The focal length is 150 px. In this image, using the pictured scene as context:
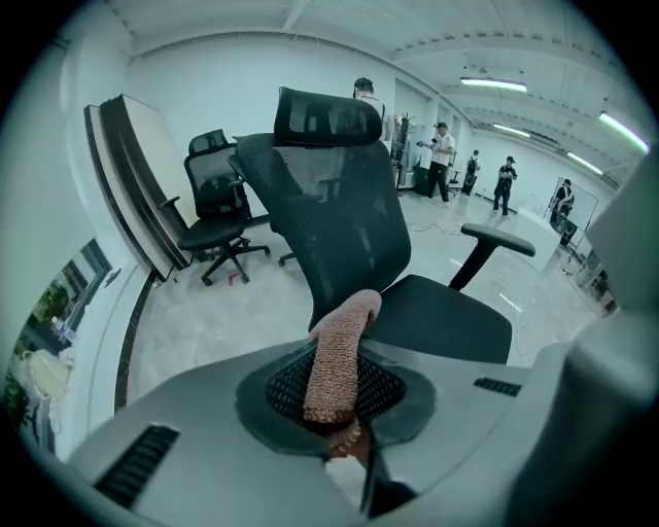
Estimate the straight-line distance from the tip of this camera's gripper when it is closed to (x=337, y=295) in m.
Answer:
0.304

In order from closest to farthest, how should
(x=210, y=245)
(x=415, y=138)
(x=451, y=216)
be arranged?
(x=210, y=245) < (x=451, y=216) < (x=415, y=138)

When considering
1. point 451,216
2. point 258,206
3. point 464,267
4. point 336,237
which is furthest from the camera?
point 451,216

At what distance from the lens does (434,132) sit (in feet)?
9.863

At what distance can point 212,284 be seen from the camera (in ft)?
3.835

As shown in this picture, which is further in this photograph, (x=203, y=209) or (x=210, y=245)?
(x=203, y=209)

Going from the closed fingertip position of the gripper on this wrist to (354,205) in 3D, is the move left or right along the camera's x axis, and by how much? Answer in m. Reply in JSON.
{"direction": "right", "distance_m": 0.060}

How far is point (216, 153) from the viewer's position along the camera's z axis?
97.5cm

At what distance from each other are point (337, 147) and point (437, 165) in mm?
3766

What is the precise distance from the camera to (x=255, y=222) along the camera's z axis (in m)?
2.047

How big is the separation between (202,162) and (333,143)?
4.443 ft

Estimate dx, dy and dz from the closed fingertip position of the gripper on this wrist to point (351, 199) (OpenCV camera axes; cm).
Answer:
(5.0, -23.1, 30.0)

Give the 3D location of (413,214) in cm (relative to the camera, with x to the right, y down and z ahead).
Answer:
(137.1, -80.5, 234.1)

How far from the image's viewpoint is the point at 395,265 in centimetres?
54.7

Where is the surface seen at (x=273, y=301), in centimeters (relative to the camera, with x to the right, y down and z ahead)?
(-41.7, 27.9, 108.3)

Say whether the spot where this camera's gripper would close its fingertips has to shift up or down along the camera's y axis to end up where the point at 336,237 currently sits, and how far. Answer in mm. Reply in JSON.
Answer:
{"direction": "up", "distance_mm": 119}

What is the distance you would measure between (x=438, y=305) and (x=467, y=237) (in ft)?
7.126

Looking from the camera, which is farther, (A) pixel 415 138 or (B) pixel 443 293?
(A) pixel 415 138

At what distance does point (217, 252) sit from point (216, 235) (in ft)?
2.260

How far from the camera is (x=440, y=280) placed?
1.234 meters

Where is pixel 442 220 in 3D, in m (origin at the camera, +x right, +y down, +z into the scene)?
(1.844, -0.701, 2.206)

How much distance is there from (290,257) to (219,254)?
79.6 cm

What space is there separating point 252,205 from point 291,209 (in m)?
2.018

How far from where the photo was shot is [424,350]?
354 millimetres

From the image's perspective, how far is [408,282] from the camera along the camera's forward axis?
22.63 inches

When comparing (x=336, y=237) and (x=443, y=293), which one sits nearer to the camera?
(x=336, y=237)

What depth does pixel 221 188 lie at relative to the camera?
1114 mm
